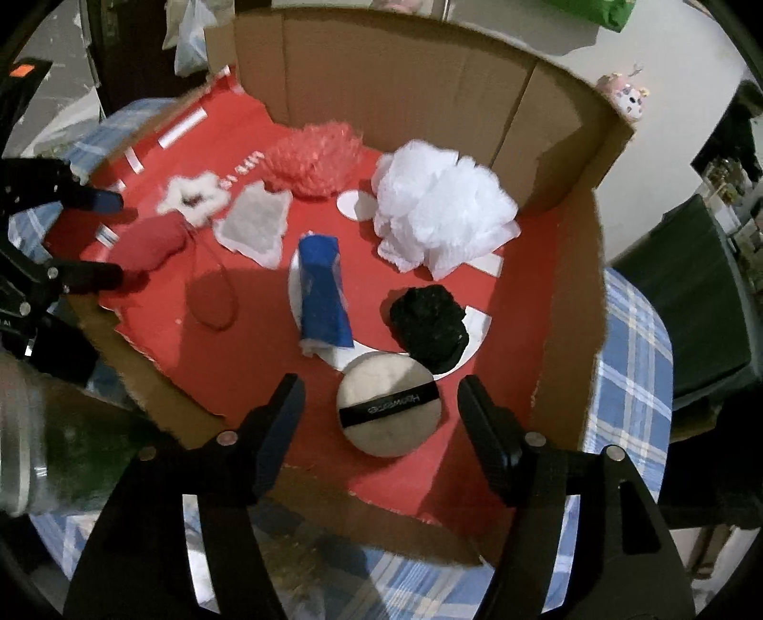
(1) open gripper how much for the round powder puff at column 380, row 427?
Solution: 0.054 m
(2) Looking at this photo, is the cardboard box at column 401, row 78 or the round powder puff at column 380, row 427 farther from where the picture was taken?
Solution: the cardboard box
